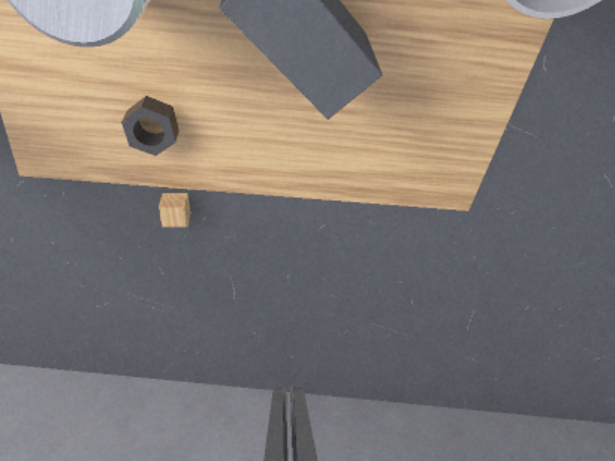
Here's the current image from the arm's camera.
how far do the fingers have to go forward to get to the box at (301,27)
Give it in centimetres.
23.5
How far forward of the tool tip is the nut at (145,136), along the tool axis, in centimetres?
30.5
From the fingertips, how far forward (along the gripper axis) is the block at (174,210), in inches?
11.5
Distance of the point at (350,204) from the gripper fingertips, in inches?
14.6
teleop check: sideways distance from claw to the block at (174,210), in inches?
left: 3.7
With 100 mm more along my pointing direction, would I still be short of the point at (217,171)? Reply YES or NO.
YES
